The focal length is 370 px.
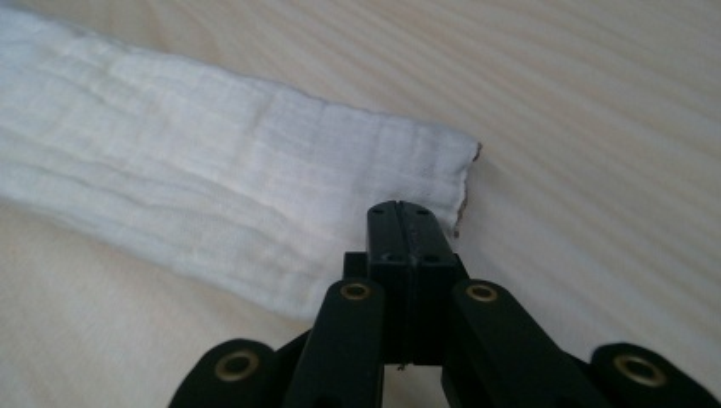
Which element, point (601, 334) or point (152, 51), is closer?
point (601, 334)

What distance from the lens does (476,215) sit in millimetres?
121

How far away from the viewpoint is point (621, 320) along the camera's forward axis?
0.11 meters

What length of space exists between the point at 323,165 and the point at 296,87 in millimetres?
48

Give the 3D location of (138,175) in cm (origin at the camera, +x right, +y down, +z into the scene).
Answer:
(-6.8, -0.9, 11.3)

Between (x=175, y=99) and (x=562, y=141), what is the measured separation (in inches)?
5.41

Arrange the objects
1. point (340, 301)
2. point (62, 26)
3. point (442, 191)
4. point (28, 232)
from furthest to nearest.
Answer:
point (62, 26) > point (28, 232) > point (442, 191) > point (340, 301)

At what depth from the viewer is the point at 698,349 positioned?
0.11 m

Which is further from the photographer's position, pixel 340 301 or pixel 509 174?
pixel 509 174

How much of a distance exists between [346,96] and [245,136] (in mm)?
44

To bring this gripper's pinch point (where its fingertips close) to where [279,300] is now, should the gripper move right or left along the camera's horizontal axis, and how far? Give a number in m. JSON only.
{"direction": "left", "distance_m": 0.029}

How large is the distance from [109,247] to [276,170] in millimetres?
65

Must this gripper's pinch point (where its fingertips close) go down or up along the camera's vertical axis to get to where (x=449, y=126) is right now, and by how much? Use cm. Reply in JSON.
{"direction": "up", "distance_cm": 3.4}

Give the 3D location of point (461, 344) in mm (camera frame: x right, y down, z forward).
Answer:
(18, 25, 66)

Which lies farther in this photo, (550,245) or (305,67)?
(305,67)

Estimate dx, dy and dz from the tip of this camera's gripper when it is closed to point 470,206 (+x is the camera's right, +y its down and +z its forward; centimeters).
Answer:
(2.6, -0.6, 0.6)

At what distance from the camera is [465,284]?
72 millimetres

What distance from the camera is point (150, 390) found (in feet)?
0.36

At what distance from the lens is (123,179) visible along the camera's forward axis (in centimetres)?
11.3

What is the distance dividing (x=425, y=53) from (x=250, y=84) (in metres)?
0.07

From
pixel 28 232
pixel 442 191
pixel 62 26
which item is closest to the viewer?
pixel 442 191

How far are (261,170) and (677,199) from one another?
136mm

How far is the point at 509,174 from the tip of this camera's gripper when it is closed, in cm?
4.8

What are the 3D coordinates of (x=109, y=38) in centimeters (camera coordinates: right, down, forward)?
(-9.9, -6.5, 14.5)

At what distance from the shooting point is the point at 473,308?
0.213 ft

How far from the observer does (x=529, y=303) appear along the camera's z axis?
4.44 inches

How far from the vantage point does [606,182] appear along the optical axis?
125mm
